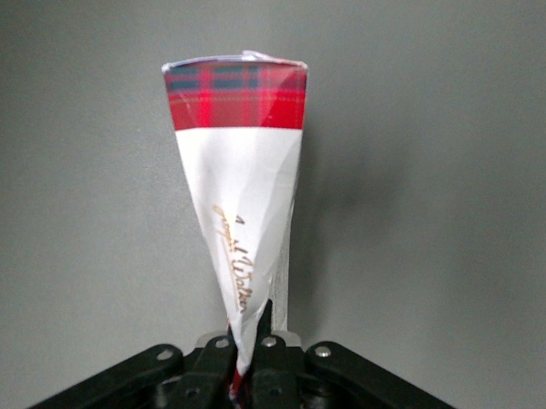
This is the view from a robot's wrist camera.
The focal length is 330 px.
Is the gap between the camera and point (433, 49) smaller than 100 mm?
no
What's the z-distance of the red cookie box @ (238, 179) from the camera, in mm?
110 mm
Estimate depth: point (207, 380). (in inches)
3.5 in
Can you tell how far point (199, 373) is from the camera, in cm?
9.4 cm
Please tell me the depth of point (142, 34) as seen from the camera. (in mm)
232 mm
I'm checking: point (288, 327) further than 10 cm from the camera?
yes
